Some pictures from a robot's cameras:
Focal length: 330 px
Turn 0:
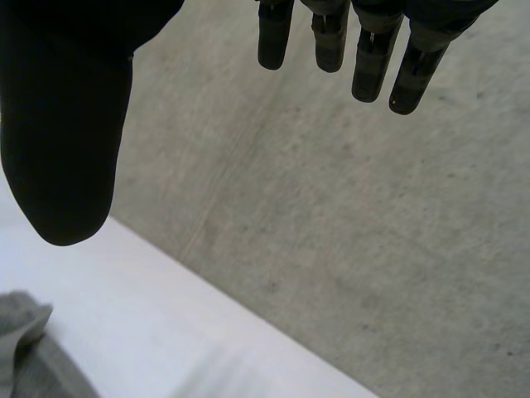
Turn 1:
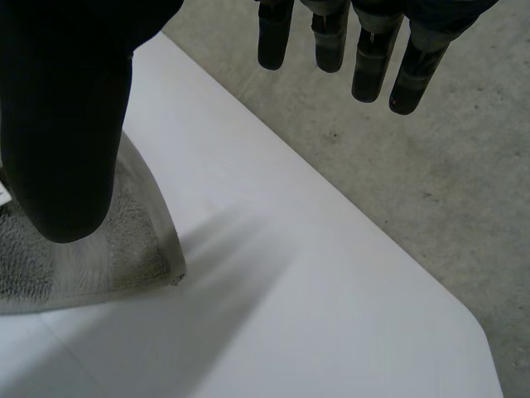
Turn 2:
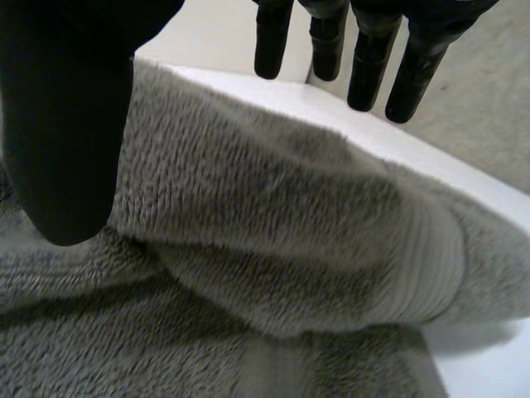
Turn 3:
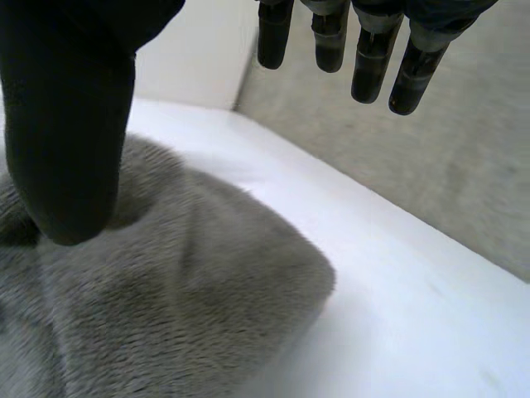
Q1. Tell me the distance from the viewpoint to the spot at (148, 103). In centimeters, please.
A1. 71.5 centimeters.

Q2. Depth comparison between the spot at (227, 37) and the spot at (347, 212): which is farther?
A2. The spot at (227, 37).

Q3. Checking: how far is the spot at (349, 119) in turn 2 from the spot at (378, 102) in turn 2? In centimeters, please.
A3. 11.9 centimeters.

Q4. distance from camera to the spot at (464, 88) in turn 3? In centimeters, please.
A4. 57.6 centimeters.

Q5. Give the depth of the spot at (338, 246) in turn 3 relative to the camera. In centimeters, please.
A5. 40.7 centimeters.

